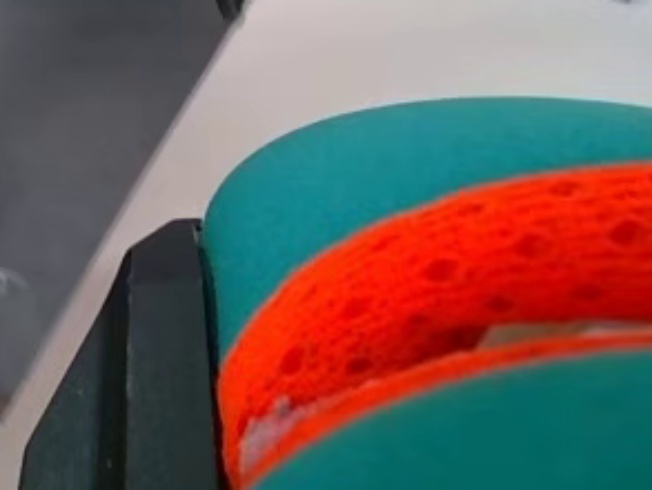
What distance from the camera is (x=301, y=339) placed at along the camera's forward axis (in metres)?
0.068

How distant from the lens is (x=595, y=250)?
71mm

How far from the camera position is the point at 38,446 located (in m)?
0.073

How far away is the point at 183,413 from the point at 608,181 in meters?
0.037

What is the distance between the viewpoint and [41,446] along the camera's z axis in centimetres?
7.3

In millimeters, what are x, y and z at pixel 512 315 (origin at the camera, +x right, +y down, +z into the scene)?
(14, 5, 71)

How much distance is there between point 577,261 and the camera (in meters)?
0.071

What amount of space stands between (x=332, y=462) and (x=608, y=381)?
0.055 feet

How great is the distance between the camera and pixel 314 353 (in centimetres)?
6.8

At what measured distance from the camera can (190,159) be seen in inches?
16.31

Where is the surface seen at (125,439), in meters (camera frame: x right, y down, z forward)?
(-0.015, 0.014, 0.064)

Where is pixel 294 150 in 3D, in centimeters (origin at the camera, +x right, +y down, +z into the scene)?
(-0.3, -0.9, 8.3)

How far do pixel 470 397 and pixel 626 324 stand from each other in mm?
23

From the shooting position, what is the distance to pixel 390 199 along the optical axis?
73mm

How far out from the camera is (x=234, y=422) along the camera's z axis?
65mm

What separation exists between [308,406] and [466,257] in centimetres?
1.7
